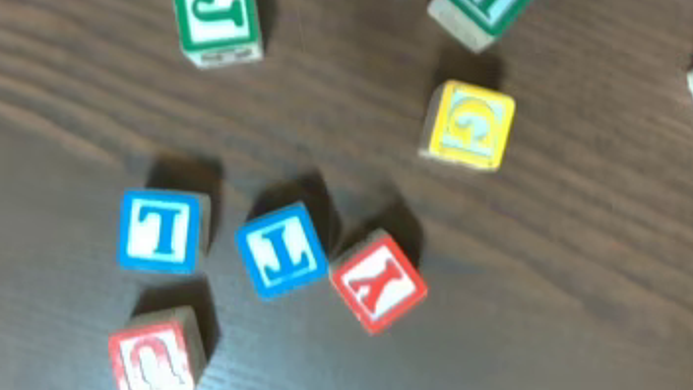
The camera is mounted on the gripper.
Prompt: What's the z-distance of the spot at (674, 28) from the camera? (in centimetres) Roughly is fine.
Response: Looks like 29 centimetres.

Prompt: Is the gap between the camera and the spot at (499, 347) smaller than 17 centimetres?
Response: no

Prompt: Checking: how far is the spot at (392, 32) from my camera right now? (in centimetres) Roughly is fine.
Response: Somewhere near 29 centimetres.

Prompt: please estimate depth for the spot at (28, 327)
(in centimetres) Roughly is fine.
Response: Around 28 centimetres.

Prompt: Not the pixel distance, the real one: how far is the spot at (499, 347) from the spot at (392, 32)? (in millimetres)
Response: 152 millimetres

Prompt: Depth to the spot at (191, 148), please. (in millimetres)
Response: 284 millimetres, roughly.

